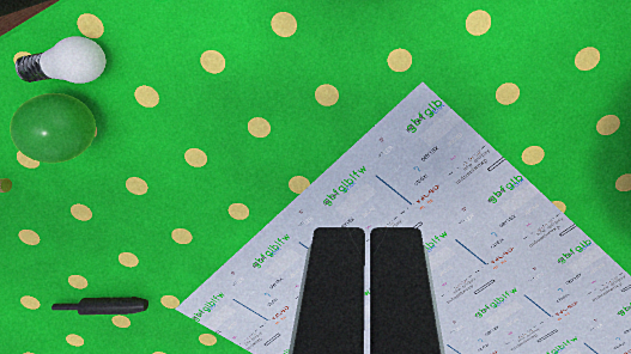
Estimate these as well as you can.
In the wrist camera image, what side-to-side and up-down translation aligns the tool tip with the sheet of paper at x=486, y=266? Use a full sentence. The alignment correction needed for the sheet of paper in the gripper's own frame is 69mm to the right and 121mm down.
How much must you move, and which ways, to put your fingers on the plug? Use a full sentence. The arm brings its fingertips to the plug by translating the gripper 156mm to the left, 145mm down and 121mm forward.
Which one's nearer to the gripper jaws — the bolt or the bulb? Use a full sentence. Between the bolt and the bulb, my fingertips are closest to the bulb.
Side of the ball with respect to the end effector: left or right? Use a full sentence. The ball is positioned to the gripper's left.
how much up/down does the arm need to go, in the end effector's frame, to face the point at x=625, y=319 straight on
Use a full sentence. The vertical component of the point at x=625, y=319's offset from the gripper axis, in the wrist image, is 166mm down.
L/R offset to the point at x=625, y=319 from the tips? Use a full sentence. Taken left-right from the claw, the point at x=625, y=319 is located 161mm to the right.
